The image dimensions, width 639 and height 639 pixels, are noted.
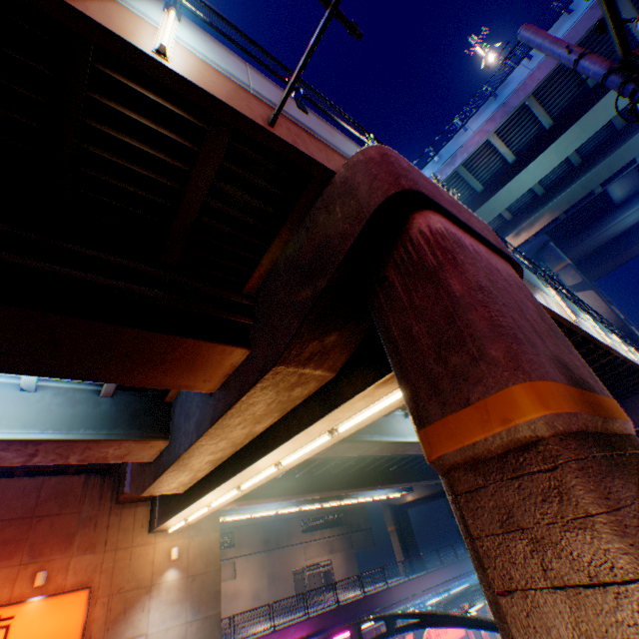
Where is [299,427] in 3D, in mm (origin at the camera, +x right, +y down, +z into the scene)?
(-458, 2422, 7145)

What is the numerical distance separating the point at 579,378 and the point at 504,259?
112 inches

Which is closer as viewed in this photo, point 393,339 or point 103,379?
point 393,339

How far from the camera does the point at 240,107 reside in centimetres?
463

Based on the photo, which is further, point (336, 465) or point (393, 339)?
point (336, 465)

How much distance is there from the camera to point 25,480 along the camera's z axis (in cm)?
1293

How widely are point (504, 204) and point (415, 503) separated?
113 feet

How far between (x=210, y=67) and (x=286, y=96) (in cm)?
134

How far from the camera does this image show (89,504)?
1365 centimetres

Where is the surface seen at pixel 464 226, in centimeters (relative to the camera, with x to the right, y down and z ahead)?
(237, -152, 522)

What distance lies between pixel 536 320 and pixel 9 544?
18.2 metres

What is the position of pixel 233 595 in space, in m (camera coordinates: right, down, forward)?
(-9.47, 30.27, 35.03)

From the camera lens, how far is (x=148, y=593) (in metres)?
13.1

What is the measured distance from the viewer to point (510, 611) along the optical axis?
2.79 m

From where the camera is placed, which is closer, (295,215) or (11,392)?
(295,215)

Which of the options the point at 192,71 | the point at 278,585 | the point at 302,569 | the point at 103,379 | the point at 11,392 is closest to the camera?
the point at 192,71

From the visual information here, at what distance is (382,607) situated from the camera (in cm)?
2266

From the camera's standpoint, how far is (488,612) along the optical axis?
1101 inches

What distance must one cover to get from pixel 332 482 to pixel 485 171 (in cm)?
2701

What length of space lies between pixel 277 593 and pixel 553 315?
43663 mm

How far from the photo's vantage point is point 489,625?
1245 centimetres

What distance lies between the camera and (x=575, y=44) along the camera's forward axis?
18.5m

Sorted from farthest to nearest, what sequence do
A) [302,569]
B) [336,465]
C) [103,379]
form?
[302,569] → [336,465] → [103,379]
